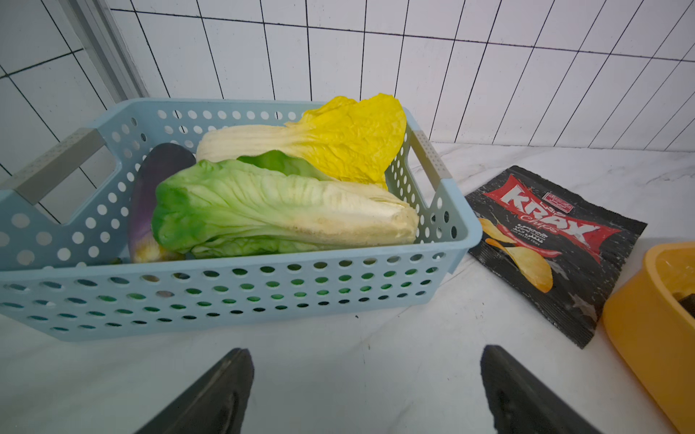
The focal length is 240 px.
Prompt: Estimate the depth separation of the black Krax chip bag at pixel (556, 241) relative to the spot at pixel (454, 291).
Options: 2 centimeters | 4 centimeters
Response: 4 centimeters

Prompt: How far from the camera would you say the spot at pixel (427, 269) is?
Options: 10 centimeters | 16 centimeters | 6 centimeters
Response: 16 centimeters

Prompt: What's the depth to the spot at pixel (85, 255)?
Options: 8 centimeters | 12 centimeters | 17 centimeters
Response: 17 centimeters

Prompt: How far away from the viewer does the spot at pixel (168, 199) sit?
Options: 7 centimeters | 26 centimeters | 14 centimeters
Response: 14 centimeters

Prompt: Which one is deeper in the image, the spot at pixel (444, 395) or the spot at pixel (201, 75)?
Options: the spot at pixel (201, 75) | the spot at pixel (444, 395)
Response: the spot at pixel (201, 75)

